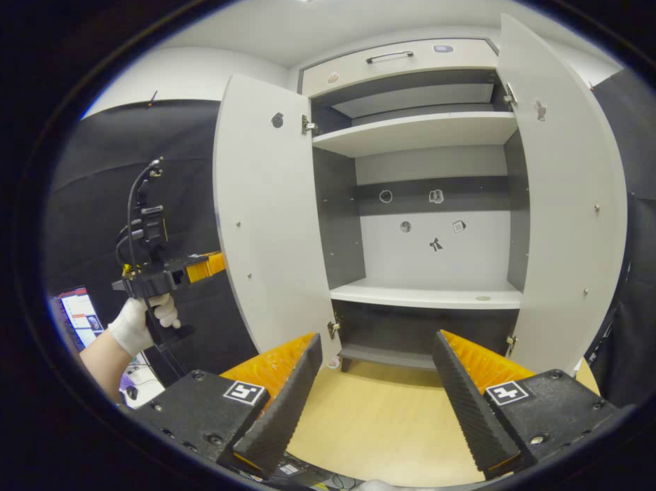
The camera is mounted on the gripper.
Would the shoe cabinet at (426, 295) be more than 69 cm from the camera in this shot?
No.
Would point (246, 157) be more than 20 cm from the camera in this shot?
Yes.
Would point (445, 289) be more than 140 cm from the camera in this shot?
No.
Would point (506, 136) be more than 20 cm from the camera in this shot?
Yes.
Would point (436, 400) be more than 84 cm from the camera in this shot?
No.
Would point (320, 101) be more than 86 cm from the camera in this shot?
No.
